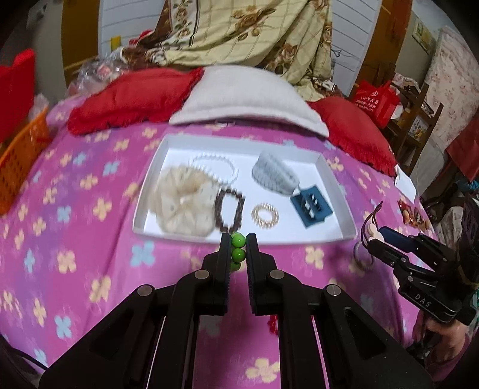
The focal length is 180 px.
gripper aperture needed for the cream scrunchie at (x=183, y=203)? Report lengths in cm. roughly 8.9 cm
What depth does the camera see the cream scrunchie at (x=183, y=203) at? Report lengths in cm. About 24.1 cm from the camera.
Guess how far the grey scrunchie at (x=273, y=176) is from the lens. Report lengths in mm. 298 mm.
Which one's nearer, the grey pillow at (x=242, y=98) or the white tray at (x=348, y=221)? Going with the white tray.
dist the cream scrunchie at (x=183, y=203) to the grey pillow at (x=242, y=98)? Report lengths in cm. I'd say 30.8 cm.
